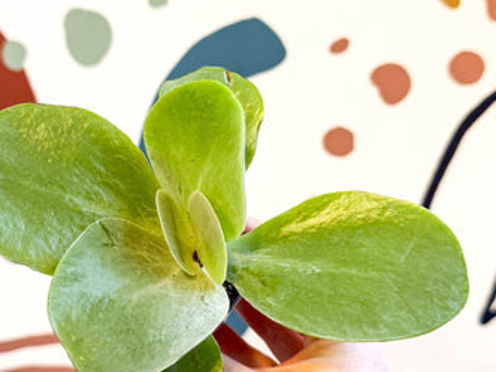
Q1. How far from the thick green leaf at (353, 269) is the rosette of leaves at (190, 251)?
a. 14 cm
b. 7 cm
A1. b. 7 cm

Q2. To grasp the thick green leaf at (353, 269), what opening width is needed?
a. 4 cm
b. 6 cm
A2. b. 6 cm

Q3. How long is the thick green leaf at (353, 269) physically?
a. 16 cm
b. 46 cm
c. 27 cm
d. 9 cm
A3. d. 9 cm

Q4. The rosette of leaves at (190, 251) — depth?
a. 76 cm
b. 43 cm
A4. b. 43 cm

